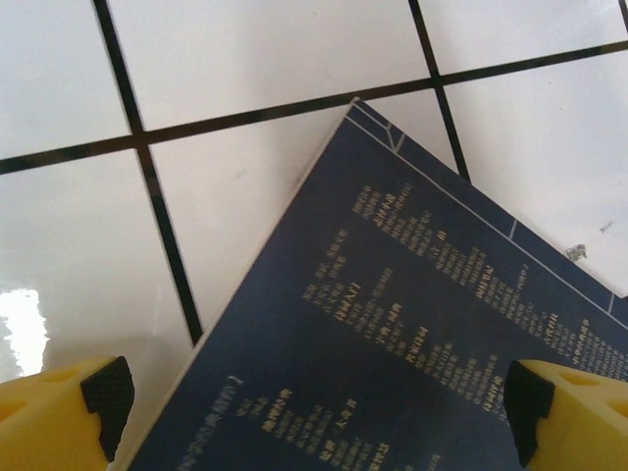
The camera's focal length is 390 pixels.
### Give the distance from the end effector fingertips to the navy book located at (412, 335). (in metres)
0.031

